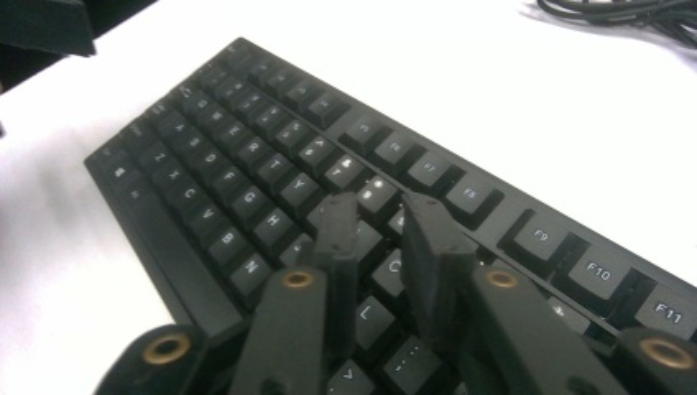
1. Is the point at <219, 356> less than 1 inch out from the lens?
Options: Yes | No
No
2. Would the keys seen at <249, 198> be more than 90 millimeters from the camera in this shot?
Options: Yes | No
Yes
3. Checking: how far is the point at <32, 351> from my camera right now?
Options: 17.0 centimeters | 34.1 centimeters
17.0 centimeters
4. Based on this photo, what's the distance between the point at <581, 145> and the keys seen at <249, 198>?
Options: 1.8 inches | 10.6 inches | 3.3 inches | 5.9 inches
5.9 inches
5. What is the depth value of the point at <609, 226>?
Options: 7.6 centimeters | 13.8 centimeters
13.8 centimeters
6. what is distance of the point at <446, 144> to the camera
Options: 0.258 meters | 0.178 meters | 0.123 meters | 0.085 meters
0.178 meters
